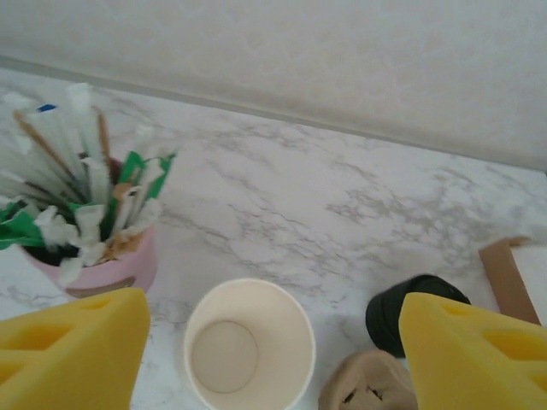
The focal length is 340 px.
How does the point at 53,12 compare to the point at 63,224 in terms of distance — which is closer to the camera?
the point at 63,224

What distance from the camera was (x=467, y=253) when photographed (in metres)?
0.567

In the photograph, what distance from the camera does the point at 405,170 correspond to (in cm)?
62.3

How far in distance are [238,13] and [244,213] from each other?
277 mm

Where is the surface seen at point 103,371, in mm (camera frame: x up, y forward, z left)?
(-37, 72, 37)

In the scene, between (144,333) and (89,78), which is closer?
(144,333)

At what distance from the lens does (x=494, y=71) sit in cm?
53.4

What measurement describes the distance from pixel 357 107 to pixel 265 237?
0.306 m

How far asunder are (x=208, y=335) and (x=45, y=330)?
10.76 inches

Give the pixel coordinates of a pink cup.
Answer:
(111, 264)

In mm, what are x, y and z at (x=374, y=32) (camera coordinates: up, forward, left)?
(245, 477, -147)

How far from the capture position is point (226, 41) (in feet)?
1.615

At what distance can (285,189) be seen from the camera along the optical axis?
0.526m

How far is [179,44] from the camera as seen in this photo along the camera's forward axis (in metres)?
0.498

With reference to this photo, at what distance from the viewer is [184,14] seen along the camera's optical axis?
1.498 ft

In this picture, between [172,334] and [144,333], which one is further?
[172,334]

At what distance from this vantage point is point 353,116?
0.629 meters

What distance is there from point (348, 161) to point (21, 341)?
567 millimetres
